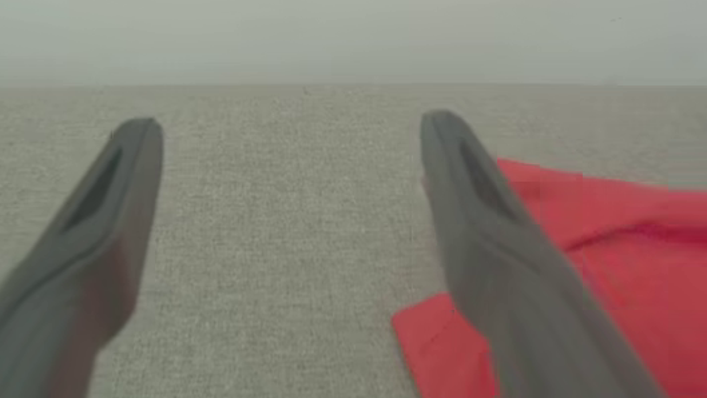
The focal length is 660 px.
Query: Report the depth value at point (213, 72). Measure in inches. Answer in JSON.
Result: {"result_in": 22.6}
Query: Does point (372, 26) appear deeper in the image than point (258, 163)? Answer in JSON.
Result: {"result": true}
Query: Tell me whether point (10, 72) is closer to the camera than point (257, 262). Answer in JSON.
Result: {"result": false}
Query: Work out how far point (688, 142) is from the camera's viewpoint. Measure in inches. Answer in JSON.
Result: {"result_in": 15.5}
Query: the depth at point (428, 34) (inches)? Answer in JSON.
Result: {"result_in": 23.1}
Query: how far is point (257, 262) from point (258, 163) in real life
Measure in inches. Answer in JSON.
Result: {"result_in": 2.8}
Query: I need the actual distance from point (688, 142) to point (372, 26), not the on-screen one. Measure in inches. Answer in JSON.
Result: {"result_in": 11.1}
